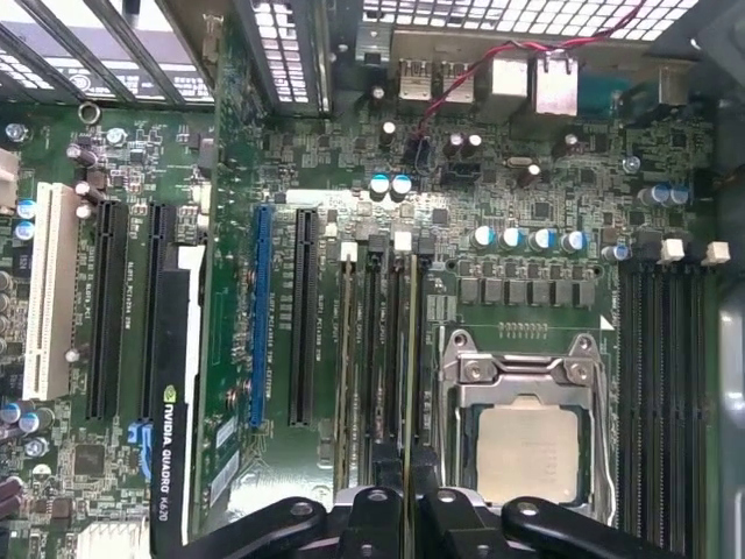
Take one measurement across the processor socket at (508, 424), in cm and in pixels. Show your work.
Real size ≈ 7.2 cm
Endpoints: (440, 422), (607, 428)
Size in pixels = √((607 − 440)² + (428 − 422)²) = 167 px
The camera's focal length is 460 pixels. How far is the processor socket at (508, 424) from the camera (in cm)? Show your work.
Depth = focal length × real size ÷ size in pixels = 460 × 7.2 ÷ 167 = 19.8 cm
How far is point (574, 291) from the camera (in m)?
0.201
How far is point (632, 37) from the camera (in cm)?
17.0
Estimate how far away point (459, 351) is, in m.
0.198
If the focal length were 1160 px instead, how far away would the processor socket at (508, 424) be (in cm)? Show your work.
Depth = focal length × real size ÷ size in pixels = 1160 × 7.2 ÷ 167 = 50.0 cm
